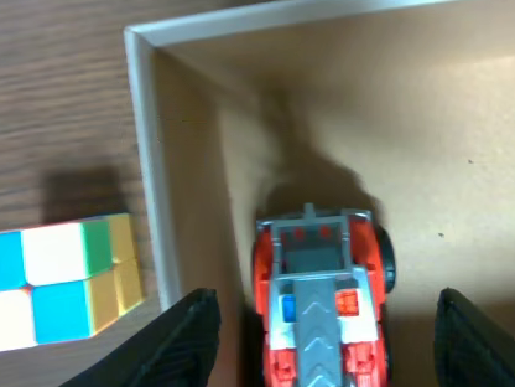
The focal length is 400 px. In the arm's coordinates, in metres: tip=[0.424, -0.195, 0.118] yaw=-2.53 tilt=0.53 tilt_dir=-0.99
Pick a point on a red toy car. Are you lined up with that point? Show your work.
Red toy car: pixel (324, 261)
Going straight down, the gripper lands at: (312, 267)
Error right in the image: about 0.005 m
Error up in the image: about 0.002 m
Image right, in the arm's axes = (cos(yaw), sin(yaw)) = (cos(-2.53), sin(-2.53)) = (-0.819, -0.574)
Image up, in the arm's axes = (-sin(yaw), cos(yaw)) = (0.574, -0.819)
Move = error right * image right + error up * image up = 0.005 * (-0.819, -0.574) + 0.002 * (0.574, -0.819) = (-0.003, -0.005) m
New position = tip + move = (0.424, -0.195) + (-0.003, -0.005) = (0.421, -0.200) m
Distance to move = sqrt((-0.003)^2 + (-0.005)^2) = 0.006 m
Lined up (within 0.02 m)? 0.006 < 0.02, so yes
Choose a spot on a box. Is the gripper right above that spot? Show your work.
Box: pixel (477, 104)
Going straight down, the gripper lands at: (312, 267)
Error right in the image: about 0.090 m
Error up in the image: about 0.080 m
Image right, in the arm's axes = (cos(yaw), sin(yaw)) = (cos(-2.53), sin(-2.53)) = (-0.819, -0.574)
Image up, in the arm's axes = (-sin(yaw), cos(yaw)) = (0.574, -0.819)
Move = error right * image right + error up * image up = 0.090 * (-0.819, -0.574) + 0.080 * (0.574, -0.819) = (-0.028, -0.117) m
New position = tip + move = (0.424, -0.195) + (-0.028, -0.117) = (0.396, -0.312) m
Distance to move = sqrt((-0.028)^2 + (-0.117)^2) = 0.120 m
Lined up (within 0.02 m)? 0.120 >= 0.02, so no
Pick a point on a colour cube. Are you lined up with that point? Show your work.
Colour cube: pixel (52, 274)
Going straight down, the gripper lands at: (312, 267)
Error right in the image: about -0.110 m
Error up in the image: about -0.007 m
Image right, in the arm's axes = (cos(yaw), sin(yaw)) = (cos(-2.53), sin(-2.53)) = (-0.819, -0.574)
Image up, in the arm's axes = (-sin(yaw), cos(yaw)) = (0.574, -0.819)
Move = error right * image right + error up * image up = -0.110 * (-0.819, -0.574) + (-0.007) * (0.574, -0.819) = (0.086, 0.069) m
New position = tip + move = (0.424, -0.195) + (0.086, 0.069) = (0.510, -0.126) m
Distance to move = sqrt(0.086^2 + 0.069^2) = 0.110 m
Lined up (within 0.02 m)? 0.110 >= 0.02, so no
